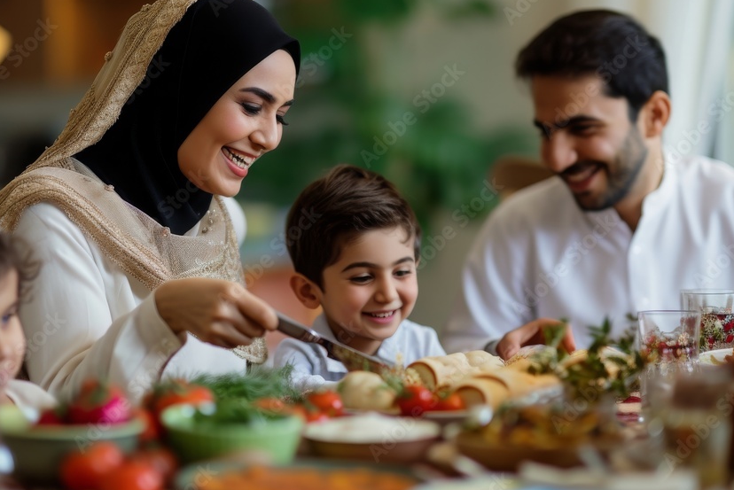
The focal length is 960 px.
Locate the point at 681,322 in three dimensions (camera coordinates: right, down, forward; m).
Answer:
(0.51, 0.12, 1.56)

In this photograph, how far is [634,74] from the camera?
3.09 meters

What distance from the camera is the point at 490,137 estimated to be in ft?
16.0

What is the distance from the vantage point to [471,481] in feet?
3.19

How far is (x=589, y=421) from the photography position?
1.10 meters

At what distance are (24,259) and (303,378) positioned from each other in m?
0.56

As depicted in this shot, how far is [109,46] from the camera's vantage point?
6.14 metres

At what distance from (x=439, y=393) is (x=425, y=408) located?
0.15 metres

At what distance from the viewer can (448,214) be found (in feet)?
16.3

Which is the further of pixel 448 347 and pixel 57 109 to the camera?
pixel 57 109

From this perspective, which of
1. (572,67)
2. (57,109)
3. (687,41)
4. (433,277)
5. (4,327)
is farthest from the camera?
(57,109)

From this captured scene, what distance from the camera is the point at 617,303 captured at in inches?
121

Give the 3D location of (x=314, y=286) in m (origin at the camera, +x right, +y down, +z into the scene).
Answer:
(-0.13, 0.10, 2.33)

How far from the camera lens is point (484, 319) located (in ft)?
10.6

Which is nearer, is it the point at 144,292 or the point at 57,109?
the point at 144,292

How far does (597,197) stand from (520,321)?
49 centimetres

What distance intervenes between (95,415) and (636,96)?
2439 mm

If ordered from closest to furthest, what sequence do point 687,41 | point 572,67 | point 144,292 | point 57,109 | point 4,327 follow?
point 4,327 < point 144,292 < point 572,67 < point 687,41 < point 57,109

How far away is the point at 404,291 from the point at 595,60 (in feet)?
4.02

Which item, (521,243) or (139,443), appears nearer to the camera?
(139,443)

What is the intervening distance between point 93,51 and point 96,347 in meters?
4.76

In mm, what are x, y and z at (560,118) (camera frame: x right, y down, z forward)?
(609, -398, 3025)

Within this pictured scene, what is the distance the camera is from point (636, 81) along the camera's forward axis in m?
3.09
